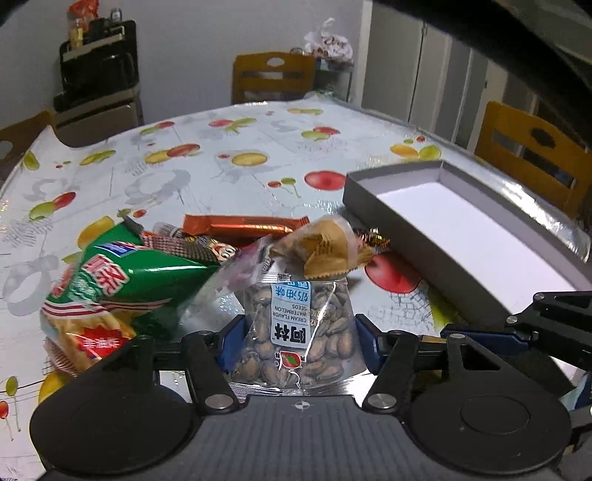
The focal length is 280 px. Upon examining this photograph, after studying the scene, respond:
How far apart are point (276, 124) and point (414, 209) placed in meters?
0.36

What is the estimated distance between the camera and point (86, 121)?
0.73 m

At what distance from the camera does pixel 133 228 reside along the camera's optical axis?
7.03 inches

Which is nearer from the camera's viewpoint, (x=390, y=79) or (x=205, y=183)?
(x=205, y=183)

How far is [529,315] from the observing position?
12.0cm

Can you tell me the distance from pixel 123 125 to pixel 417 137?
1.02 metres

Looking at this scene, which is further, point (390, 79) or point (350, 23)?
point (390, 79)

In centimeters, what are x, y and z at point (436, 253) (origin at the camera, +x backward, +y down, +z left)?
(-20.8, 0.0, -10.8)

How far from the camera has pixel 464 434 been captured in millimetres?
42

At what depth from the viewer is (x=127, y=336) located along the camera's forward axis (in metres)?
0.13

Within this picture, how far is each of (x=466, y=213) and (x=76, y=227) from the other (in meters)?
0.51

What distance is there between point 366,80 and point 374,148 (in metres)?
2.55

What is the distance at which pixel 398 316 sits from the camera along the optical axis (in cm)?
20.2

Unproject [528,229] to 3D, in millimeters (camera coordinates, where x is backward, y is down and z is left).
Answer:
(-267, -30, -289)

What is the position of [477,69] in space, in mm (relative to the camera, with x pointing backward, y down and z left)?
(-2102, -2033, -1934)

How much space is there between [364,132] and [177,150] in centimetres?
37.2

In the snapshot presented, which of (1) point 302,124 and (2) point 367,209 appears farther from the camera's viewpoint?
(1) point 302,124

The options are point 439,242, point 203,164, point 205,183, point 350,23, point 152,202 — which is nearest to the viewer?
point 439,242

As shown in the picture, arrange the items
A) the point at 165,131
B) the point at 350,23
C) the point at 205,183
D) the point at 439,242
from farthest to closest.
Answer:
the point at 350,23 → the point at 165,131 → the point at 205,183 → the point at 439,242

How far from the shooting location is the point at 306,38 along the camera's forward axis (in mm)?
1144

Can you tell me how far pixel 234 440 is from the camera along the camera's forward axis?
0.05m

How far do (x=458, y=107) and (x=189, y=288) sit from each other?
9.419ft

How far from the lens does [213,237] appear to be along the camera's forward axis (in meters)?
0.24
